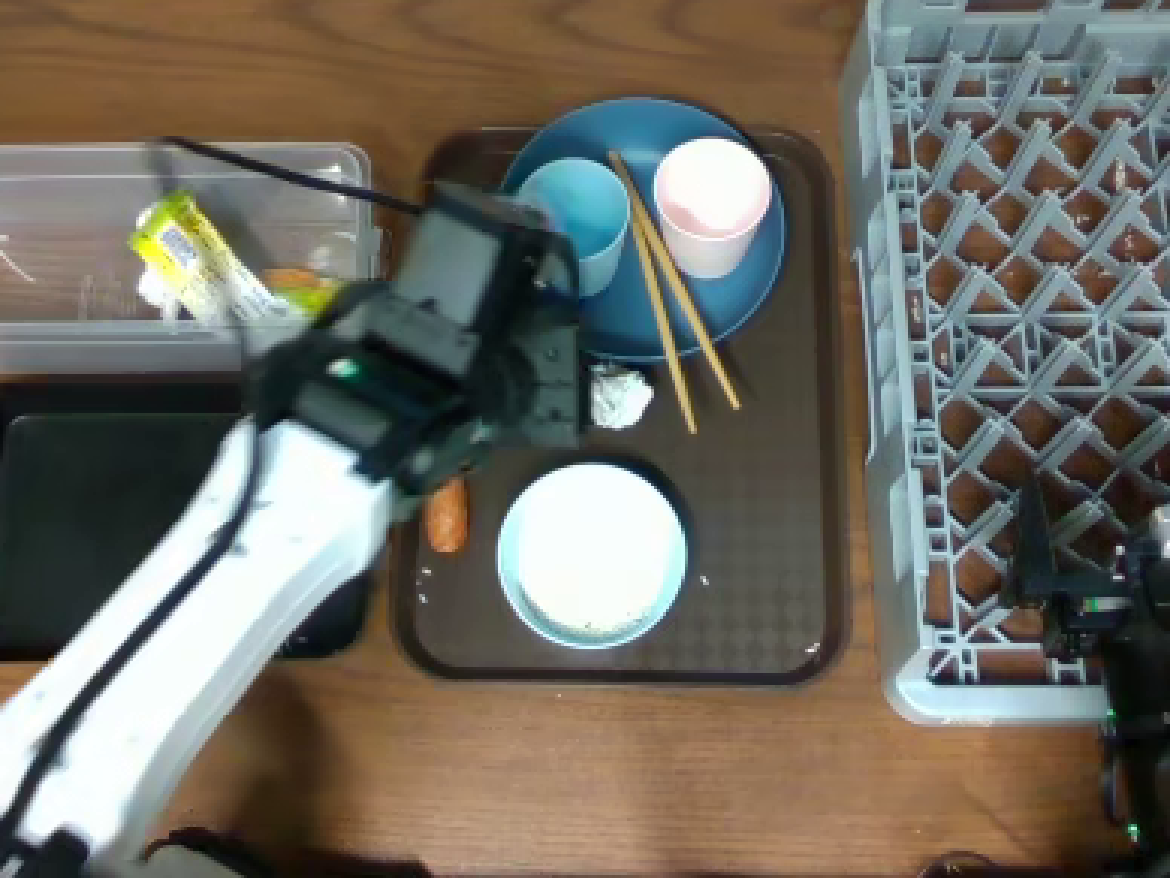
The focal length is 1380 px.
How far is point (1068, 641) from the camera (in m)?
0.721
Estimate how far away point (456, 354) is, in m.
0.589
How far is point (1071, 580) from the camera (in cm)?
70.2
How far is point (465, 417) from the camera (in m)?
0.575
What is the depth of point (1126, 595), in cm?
69.4
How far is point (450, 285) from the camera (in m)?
0.586
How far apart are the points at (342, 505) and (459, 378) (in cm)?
10.0
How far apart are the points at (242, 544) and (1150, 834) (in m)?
0.459
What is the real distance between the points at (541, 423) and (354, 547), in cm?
20.0
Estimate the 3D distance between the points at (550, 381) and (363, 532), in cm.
20.2
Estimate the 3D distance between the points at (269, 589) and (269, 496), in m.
0.038
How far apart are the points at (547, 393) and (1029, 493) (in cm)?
26.8
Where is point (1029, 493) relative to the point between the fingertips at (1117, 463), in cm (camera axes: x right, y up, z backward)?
-5.3, -1.5, 1.5
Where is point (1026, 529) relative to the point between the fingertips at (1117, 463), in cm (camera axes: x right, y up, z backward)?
-6.1, -3.3, 3.3
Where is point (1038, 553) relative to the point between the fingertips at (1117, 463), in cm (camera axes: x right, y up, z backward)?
-5.9, -4.4, 4.6
